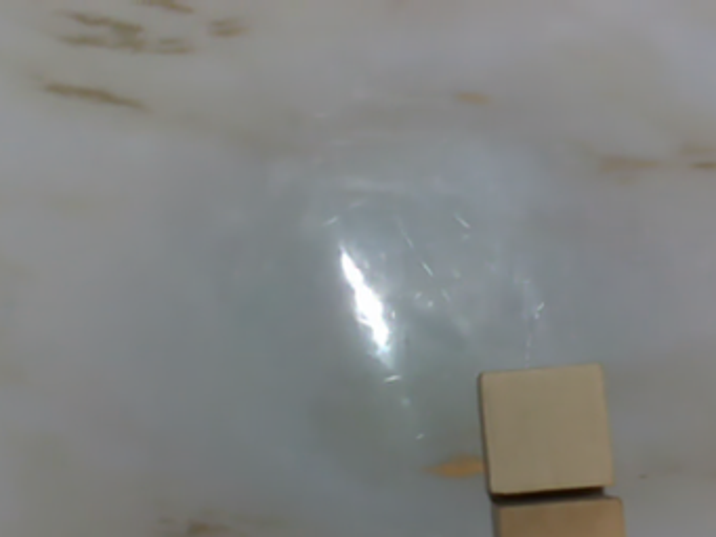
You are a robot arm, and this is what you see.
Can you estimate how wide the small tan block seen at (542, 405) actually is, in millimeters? About 30 millimeters, judging by the image.
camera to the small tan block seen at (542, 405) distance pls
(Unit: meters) I'd say 0.228 meters.
